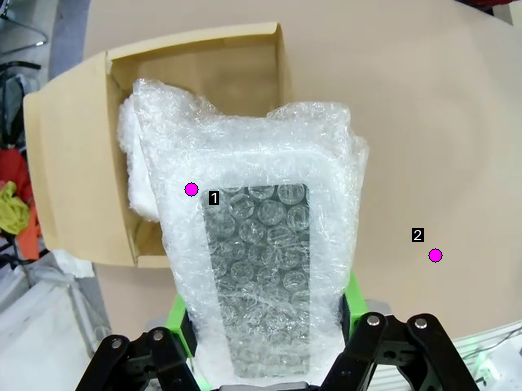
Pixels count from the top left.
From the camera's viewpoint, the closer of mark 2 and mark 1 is mark 1.
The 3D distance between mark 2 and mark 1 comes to 0.429 metres.
